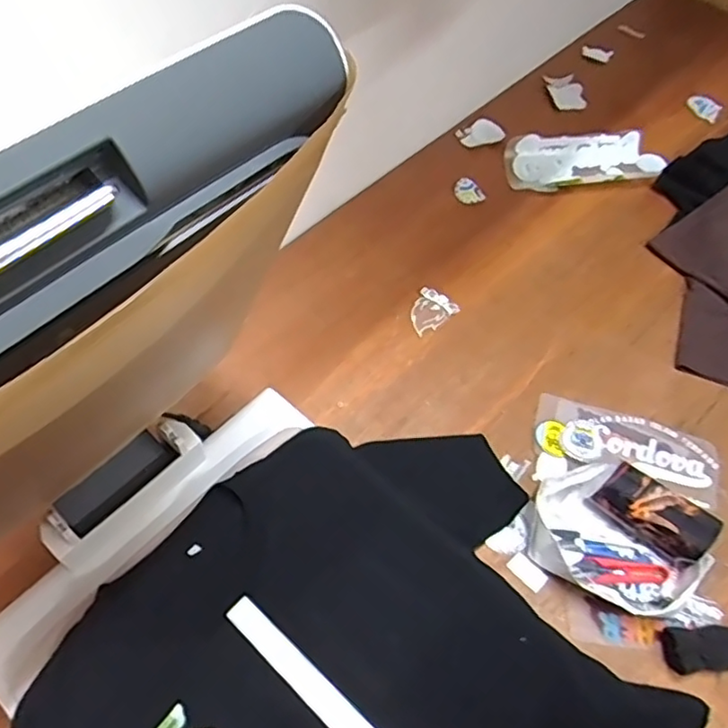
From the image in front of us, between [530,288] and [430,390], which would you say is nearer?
[430,390]

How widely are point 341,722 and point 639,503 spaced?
432mm

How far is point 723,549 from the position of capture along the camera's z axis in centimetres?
80.2

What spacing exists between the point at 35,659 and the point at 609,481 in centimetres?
65.5

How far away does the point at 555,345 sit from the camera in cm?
95.1

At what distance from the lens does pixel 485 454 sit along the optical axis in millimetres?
825

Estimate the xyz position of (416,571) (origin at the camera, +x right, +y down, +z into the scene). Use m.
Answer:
(0.052, 0.211, 0.622)

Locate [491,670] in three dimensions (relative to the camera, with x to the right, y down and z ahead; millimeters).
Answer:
(120, 295, 589)

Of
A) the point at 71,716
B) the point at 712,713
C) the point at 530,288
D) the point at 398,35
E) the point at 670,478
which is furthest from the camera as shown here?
the point at 398,35

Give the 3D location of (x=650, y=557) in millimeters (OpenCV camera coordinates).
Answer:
(341, 235, 759)

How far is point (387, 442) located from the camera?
0.817m

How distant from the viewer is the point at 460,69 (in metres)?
1.192

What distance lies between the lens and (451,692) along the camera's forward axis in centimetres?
57.5

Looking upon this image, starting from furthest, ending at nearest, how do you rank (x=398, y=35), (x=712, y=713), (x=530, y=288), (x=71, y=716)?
(x=398, y=35) > (x=530, y=288) > (x=712, y=713) > (x=71, y=716)

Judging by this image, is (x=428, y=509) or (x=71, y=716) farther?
(x=428, y=509)

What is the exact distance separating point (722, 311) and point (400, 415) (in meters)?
0.539

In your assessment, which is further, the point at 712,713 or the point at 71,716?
the point at 712,713

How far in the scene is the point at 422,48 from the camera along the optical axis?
115.2cm

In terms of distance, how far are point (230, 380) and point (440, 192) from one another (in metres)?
0.501

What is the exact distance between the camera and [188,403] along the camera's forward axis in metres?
0.823

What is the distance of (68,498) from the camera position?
622 mm

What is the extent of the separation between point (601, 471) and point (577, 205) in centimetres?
51.2

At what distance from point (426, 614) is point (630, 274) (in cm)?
69.3
